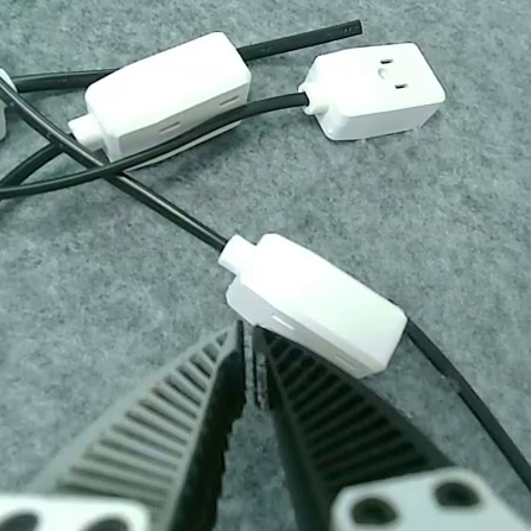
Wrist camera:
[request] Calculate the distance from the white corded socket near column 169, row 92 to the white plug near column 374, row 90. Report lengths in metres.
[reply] Approximately 0.076 m
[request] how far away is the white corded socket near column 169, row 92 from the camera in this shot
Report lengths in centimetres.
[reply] Approximately 16.3 cm
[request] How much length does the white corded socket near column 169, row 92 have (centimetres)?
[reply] Approximately 5.7 cm
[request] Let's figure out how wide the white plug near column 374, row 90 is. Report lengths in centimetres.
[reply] Approximately 3.3 cm
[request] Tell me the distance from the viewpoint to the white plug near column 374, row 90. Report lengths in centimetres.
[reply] Approximately 19.7 cm
